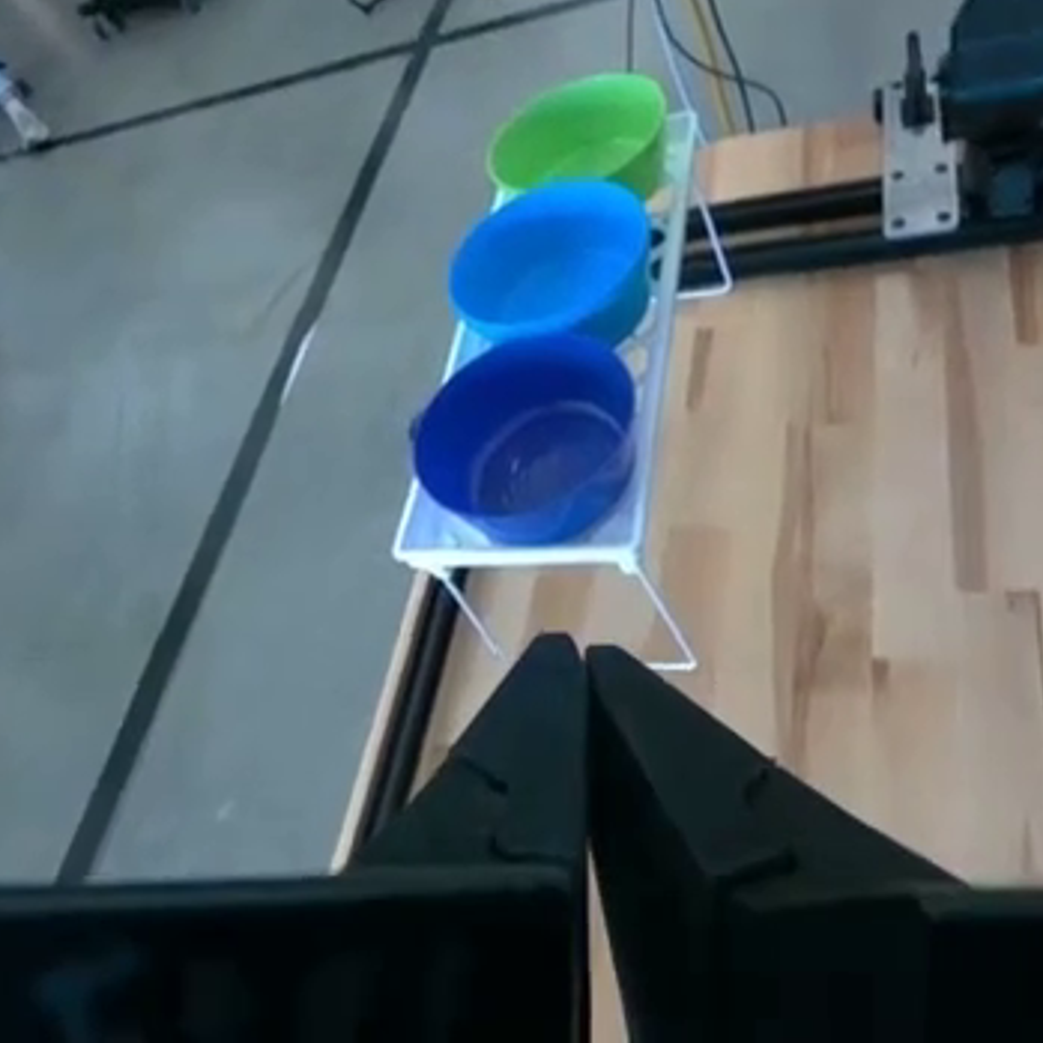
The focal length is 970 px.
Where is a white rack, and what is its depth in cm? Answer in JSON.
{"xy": [440, 548], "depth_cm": 50.6}
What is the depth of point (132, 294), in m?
2.858
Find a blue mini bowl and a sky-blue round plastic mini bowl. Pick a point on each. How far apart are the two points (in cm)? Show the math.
Blue mini bowl: at (527, 446), depth ≈ 53.9 cm
Sky-blue round plastic mini bowl: at (551, 255), depth ≈ 59.8 cm
Gap across the image ≈ 12.3 cm
Depth gap = 59.8 − 53.9 = 5.9 cm
Distance = √(gap across the image² + depth gap²) = √(12.3² + 5.9²) = 13.6 cm
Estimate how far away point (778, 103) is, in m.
2.238
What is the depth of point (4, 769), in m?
1.942
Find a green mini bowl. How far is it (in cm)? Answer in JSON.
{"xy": [587, 132], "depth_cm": 65.4}
